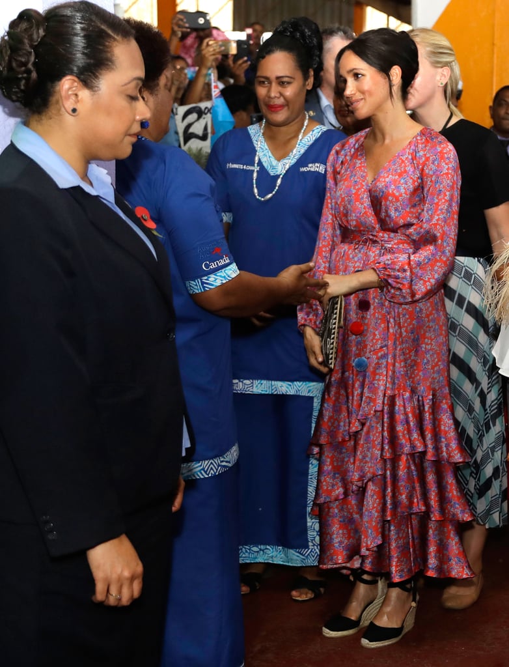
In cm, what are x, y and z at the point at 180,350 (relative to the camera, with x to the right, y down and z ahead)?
(-20, 4, 227)

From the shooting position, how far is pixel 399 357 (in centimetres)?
272

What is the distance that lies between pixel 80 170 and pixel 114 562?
2.23 ft

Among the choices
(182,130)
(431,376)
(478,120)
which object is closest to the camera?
(431,376)

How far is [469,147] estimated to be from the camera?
2.95 m

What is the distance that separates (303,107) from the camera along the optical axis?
3197 millimetres

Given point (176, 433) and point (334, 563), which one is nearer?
point (176, 433)

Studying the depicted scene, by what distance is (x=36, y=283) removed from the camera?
1322 millimetres

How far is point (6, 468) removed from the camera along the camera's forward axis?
4.61ft

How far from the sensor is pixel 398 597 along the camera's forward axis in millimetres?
2906

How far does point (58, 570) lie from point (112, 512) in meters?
0.13

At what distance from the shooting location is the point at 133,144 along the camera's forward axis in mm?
2191

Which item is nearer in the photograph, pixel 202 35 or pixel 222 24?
pixel 202 35

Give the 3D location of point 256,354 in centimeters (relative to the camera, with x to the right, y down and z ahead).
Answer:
(1, 8, 322)

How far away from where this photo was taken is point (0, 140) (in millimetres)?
1938

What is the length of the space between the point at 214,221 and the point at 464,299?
1.24 meters

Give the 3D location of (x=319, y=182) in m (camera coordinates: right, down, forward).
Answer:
(0.23, -0.55, 3.11)

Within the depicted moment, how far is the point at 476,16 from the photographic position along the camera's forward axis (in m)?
4.77

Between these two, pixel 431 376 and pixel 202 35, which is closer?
pixel 431 376

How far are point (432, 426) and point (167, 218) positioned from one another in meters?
1.16

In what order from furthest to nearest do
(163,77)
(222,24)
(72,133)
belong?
(222,24), (163,77), (72,133)

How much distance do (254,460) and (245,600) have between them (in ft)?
1.72

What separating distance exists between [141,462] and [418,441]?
1401mm
